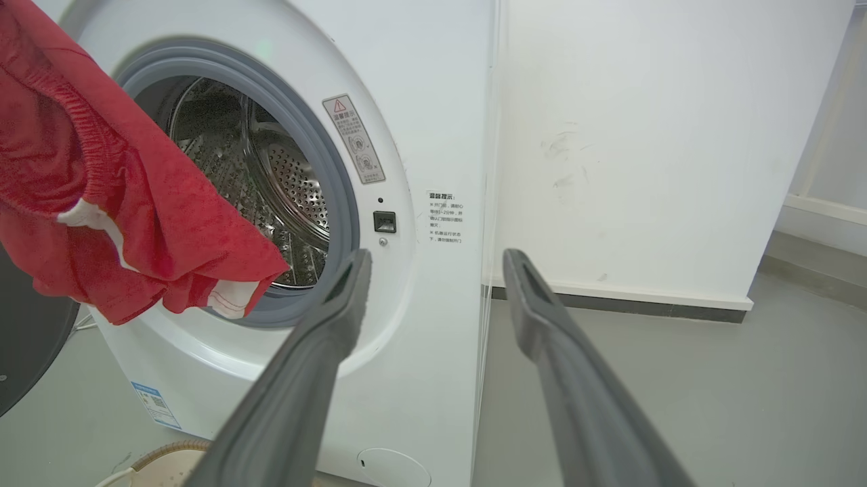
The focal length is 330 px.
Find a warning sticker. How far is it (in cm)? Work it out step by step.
Position in the image: (339, 105)
Edges: (334, 97), (376, 181)
Apparent span = sqrt((376 - 334)^2 + (181 - 97)^2) = 94 px
Actual span: about 8.2 cm
Distance from the camera = focal length * actual span / apparent span = 330 * 8.2 / 94 = 28.8 cm
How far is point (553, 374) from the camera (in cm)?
7.5
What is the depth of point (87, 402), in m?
0.700
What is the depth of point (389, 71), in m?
0.257
